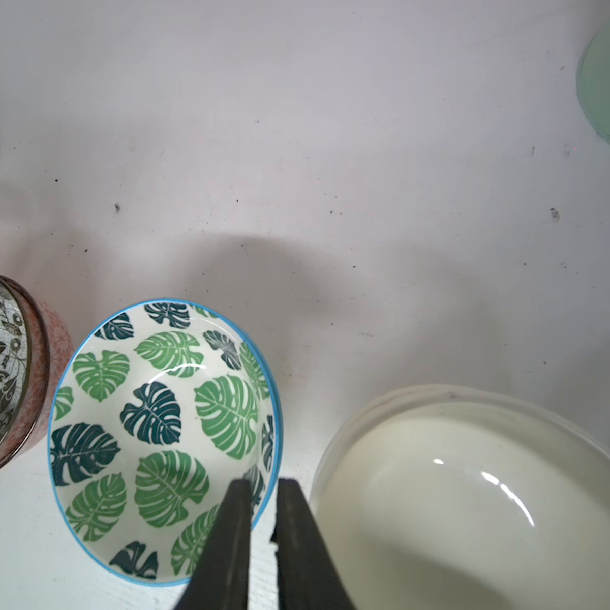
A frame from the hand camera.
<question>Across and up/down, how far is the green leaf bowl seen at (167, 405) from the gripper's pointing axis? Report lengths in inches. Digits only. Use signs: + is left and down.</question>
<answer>(2.2, 2.4)</answer>
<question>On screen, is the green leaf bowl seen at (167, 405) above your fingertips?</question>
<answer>yes</answer>
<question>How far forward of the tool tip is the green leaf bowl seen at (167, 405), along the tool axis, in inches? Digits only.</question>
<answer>4.0</answer>
